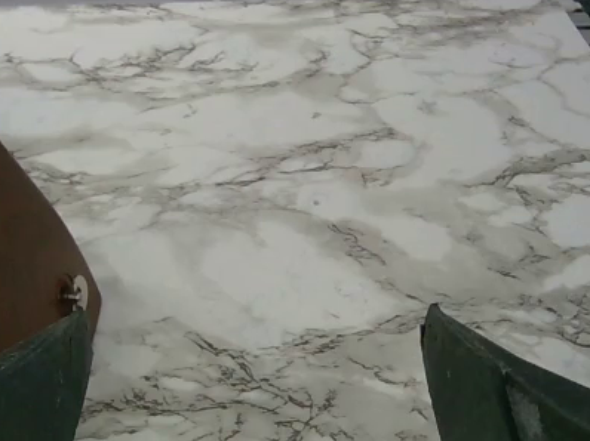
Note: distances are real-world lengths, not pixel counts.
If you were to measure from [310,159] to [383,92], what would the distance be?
0.299 feet

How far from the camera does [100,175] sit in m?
0.36

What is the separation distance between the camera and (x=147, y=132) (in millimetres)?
393

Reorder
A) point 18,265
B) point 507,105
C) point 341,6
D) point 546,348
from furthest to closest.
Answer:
point 341,6, point 507,105, point 546,348, point 18,265

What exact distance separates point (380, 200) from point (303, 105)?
10.4 centimetres

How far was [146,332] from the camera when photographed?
28.6 centimetres

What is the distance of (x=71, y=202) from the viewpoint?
1.139ft

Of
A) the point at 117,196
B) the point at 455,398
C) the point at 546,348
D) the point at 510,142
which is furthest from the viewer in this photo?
the point at 510,142

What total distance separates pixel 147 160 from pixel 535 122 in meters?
0.26

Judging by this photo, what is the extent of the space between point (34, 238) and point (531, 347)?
0.767ft

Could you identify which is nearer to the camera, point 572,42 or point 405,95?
point 405,95

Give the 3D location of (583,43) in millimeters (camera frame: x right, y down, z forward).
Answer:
(230, -141, 477)

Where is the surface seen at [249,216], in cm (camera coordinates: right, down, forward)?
(-2.7, -0.2, 34.1)

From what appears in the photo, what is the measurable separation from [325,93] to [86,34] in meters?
0.21

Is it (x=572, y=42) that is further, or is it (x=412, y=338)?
(x=572, y=42)

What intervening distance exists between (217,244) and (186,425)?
0.11m

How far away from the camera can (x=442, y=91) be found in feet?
1.41

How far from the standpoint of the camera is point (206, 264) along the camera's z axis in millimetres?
316

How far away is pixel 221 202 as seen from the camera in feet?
1.15

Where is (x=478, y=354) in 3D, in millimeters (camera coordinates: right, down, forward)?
(36, 27, 115)

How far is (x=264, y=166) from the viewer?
0.37 meters

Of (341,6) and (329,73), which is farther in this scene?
(341,6)

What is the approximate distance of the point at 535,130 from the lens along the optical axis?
400 millimetres
